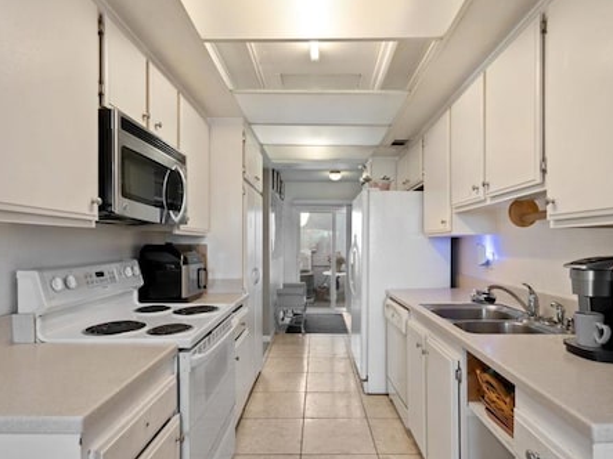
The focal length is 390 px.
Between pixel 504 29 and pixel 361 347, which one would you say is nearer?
pixel 504 29

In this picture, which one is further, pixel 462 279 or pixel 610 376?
pixel 462 279

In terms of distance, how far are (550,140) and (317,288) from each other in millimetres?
6266

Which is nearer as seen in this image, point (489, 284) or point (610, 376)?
point (610, 376)

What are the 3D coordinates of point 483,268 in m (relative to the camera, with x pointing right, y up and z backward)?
(1.29, -0.29, -2.78)

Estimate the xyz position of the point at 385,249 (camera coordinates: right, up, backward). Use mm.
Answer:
(667, -171, -3240)

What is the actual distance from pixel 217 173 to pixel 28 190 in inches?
78.6

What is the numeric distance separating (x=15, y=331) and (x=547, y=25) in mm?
2310

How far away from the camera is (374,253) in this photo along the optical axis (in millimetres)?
3240

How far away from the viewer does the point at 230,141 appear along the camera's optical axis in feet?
10.3

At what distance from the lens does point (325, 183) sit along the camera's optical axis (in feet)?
21.8

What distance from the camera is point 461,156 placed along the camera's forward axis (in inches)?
94.0

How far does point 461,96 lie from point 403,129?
0.92 m

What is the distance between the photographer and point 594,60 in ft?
4.12

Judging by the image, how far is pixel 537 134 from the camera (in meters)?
1.57

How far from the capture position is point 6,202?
1.08 metres

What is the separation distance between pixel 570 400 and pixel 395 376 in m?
2.07

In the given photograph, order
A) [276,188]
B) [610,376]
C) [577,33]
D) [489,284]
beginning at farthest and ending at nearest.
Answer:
[276,188] > [489,284] > [577,33] > [610,376]

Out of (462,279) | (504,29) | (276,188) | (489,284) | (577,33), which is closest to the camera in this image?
(577,33)

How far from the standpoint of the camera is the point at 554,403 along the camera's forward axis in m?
0.94

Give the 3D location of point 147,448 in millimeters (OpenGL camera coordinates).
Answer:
(-479, -664, -1180)

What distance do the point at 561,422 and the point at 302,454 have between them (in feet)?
5.73

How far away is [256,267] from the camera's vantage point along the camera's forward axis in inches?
139
